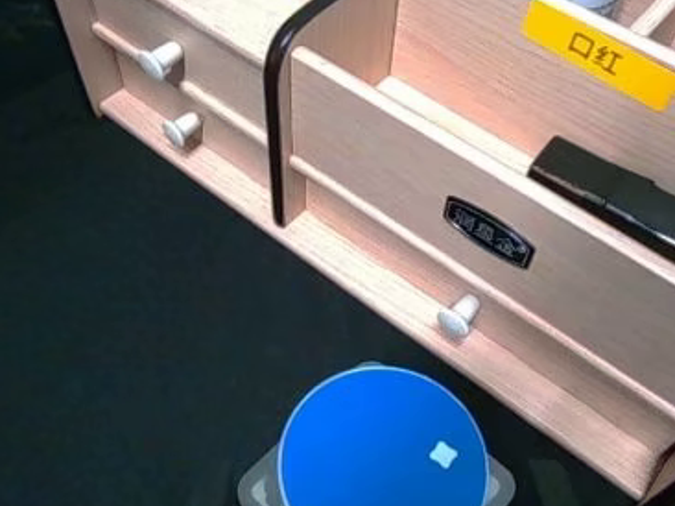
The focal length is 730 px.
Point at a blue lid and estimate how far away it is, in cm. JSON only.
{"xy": [380, 464], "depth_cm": 18.4}
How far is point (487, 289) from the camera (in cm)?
22.8
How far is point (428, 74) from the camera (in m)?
0.267
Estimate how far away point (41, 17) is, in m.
0.367
